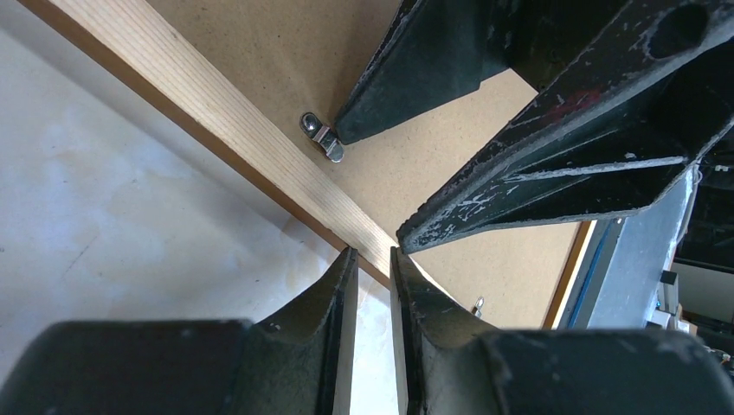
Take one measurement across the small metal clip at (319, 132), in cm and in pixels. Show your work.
Real size ≈ 2.2 cm
Endpoints: (303, 115), (342, 156)
Apparent size = √((342 - 303)² + (156 - 115)²) = 57 px
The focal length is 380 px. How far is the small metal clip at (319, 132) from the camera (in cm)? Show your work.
Depth = focal length · real size / apparent size = 380 · 2.2 / 57 = 14.7 cm
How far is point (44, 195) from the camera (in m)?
0.096
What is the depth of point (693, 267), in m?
3.457
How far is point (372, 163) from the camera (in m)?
0.162
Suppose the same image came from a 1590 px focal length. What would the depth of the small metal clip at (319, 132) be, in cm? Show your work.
Depth = focal length · real size / apparent size = 1590 · 2.2 / 57 = 61.4 cm
